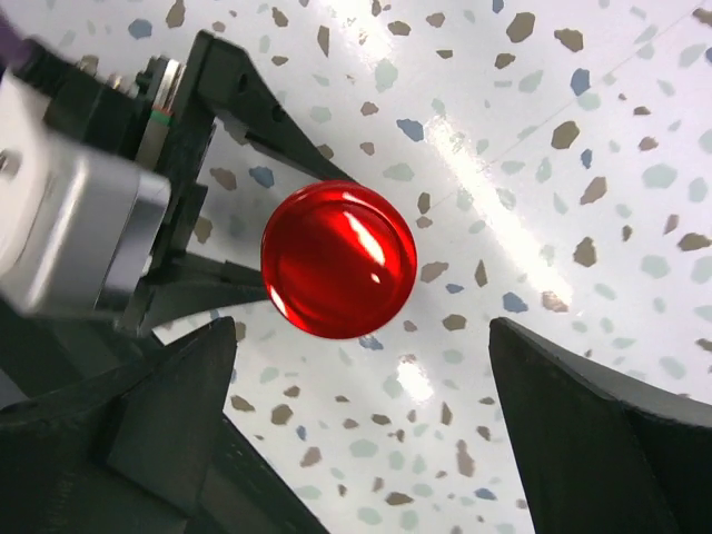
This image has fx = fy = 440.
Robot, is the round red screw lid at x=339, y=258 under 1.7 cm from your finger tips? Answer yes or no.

No.

